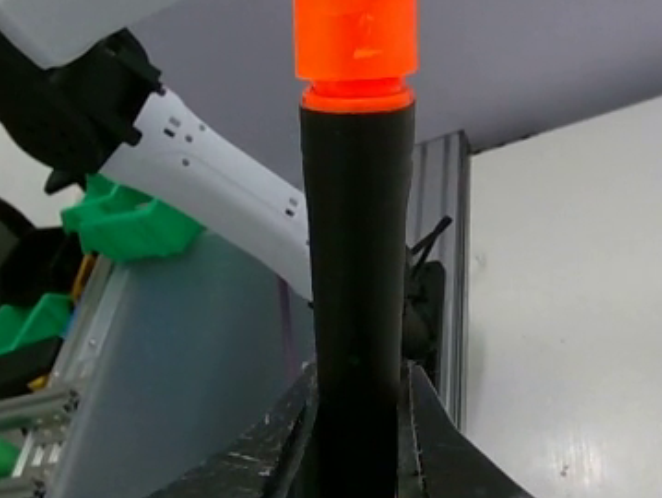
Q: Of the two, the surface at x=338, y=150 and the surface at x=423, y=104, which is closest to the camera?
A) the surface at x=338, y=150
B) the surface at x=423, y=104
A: A) the surface at x=338, y=150
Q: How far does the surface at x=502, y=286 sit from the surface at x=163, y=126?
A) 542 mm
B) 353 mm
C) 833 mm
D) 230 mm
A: B) 353 mm
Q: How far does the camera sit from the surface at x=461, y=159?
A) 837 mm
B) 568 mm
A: A) 837 mm
